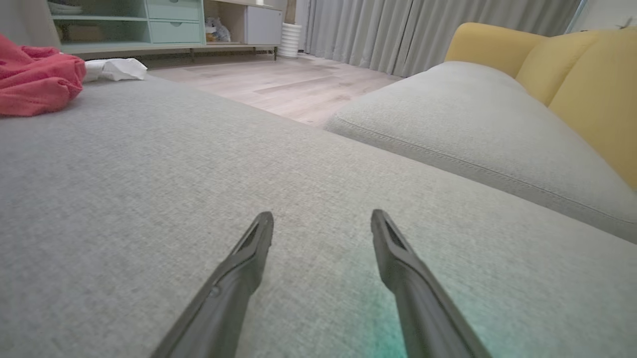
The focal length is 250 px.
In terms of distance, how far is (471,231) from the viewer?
0.158m

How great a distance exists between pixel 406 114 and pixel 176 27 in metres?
2.112

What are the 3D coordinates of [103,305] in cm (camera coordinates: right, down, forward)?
(-7.9, 3.9, 8.8)

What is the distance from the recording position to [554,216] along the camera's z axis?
0.195 meters

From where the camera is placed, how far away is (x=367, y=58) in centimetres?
326.8

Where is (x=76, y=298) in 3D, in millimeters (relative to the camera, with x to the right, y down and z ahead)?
(-91, 37, 88)

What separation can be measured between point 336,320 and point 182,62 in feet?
8.731

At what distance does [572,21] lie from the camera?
2166 millimetres

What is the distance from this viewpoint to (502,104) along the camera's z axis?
64.0 centimetres

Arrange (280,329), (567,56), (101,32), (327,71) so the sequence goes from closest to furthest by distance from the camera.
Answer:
(280,329), (567,56), (101,32), (327,71)

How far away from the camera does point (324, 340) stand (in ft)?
0.295

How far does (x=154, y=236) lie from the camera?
11.6 cm

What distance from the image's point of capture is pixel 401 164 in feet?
0.758

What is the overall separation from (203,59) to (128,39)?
0.656 m

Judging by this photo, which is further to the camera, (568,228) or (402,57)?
(402,57)

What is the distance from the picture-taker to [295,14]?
2956mm

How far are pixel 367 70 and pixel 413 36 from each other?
25.52 inches

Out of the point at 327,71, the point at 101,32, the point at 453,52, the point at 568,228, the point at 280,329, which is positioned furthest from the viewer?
the point at 327,71

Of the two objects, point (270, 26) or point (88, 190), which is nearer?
point (88, 190)

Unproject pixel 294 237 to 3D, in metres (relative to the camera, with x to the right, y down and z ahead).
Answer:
(-0.013, 0.021, 0.131)

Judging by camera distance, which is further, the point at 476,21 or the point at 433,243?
the point at 476,21

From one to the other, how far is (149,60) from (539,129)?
8.610 ft

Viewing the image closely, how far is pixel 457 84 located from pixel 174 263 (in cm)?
92.4
